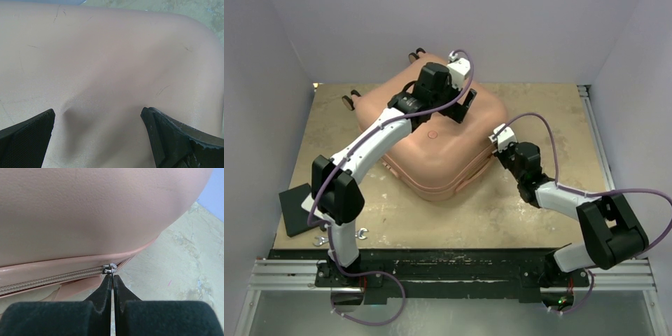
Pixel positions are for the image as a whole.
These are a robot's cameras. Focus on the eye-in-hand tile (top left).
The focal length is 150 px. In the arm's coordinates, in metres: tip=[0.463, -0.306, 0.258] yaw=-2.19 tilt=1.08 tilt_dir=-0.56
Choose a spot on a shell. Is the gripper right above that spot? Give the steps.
Shell: pixel (99, 63)
Going straight down, the gripper lands at: (103, 110)
Offset right in the image ≈ -0.005 m
Offset up in the image ≈ 0.054 m
Image right, in the arm's axes = (cos(yaw), sin(yaw)) = (cos(-2.19), sin(-2.19)) = (-0.580, -0.814)
Image up, in the arm's axes = (-sin(yaw), cos(yaw)) = (0.814, -0.580)
Move = offset right · image right + offset up · image up = -0.005 · (-0.580, -0.814) + 0.054 · (0.814, -0.580) = (0.047, -0.027) m
Goal = tip + move = (0.463, -0.306) + (0.047, -0.027) = (0.510, -0.333) m
Length of the move = √(0.047² + (-0.027)²) = 0.054 m
Lined up (within 0.02 m)? 0.054 ≥ 0.02, so no
